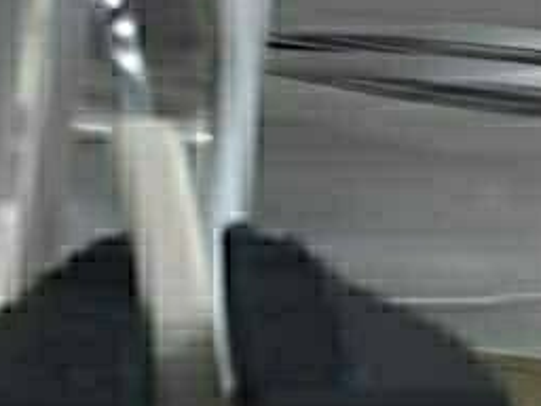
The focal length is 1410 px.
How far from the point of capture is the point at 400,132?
187.3cm

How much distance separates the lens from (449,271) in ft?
5.97

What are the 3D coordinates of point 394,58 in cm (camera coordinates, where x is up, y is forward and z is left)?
(19.5, 189.2, -16.6)

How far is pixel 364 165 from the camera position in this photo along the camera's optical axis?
186.3 cm

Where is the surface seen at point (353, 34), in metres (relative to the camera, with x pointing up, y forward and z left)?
(0.227, 1.901, -0.113)

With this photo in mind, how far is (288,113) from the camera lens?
1887 mm

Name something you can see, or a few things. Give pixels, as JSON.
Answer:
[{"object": "handle", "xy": [172, 267]}]

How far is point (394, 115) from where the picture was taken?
6.166ft

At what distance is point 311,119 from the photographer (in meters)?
1.88

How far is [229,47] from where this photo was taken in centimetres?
67.4

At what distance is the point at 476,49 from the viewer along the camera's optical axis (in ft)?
6.18
